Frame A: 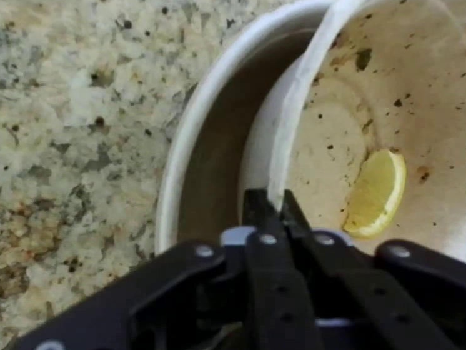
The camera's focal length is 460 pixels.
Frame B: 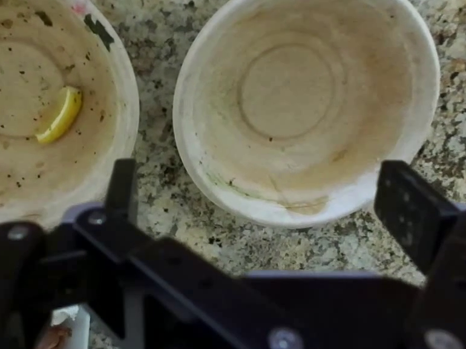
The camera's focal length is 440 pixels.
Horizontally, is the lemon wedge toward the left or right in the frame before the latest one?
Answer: right
